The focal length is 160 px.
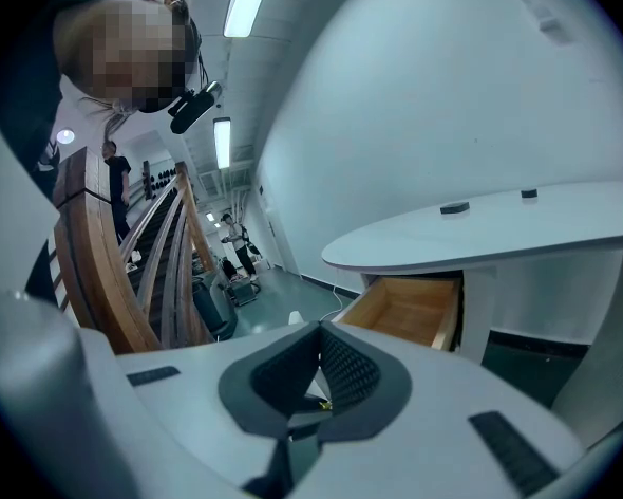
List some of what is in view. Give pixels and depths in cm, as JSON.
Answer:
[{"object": "open drawer", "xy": [408, 307], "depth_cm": 40.4}]

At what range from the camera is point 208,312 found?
1511 millimetres

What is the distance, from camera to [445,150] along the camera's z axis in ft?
1.567

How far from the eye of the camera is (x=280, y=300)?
2.233 meters

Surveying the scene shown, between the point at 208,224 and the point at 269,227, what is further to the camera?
the point at 208,224

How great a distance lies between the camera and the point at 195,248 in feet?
6.920

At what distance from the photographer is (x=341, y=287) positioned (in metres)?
1.749

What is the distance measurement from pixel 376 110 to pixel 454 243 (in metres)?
0.889

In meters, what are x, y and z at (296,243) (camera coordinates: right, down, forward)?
(-0.239, -0.090, 2.491)

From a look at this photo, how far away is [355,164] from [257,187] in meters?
2.949

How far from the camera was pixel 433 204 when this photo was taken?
0.625 m

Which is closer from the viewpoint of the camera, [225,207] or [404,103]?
[404,103]

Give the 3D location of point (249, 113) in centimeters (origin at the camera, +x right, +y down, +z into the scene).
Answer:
(-92.5, -194.0, 180.7)

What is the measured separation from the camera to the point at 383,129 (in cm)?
67.6

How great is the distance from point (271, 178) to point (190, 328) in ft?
7.392

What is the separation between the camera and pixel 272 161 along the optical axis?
6.968ft

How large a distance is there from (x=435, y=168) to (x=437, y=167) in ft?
0.036

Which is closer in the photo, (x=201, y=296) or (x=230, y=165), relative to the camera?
(x=201, y=296)
